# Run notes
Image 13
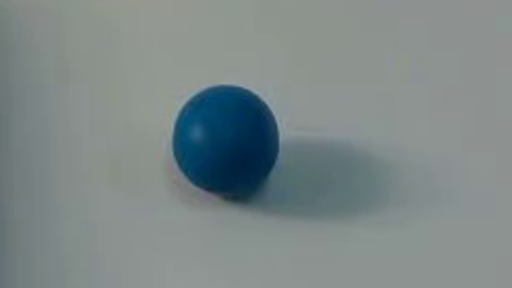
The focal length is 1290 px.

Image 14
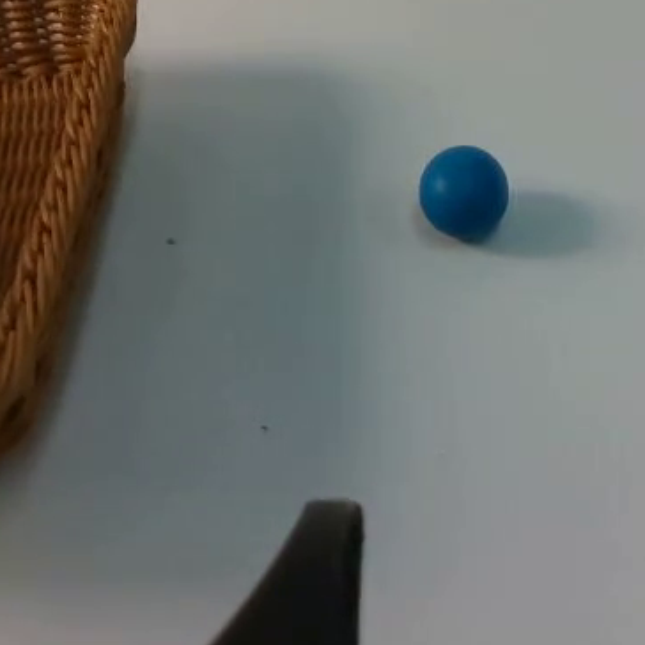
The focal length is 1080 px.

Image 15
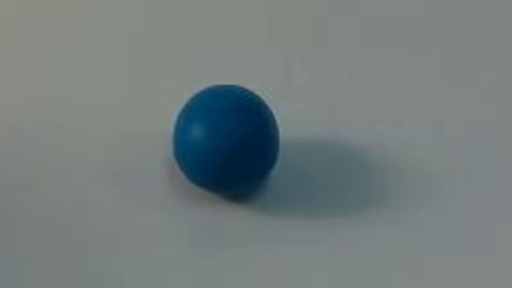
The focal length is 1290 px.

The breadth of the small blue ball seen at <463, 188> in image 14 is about 4.2 cm.
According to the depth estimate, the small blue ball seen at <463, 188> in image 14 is 48.9 cm from the camera.
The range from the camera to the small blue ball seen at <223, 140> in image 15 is 48.8 cm.
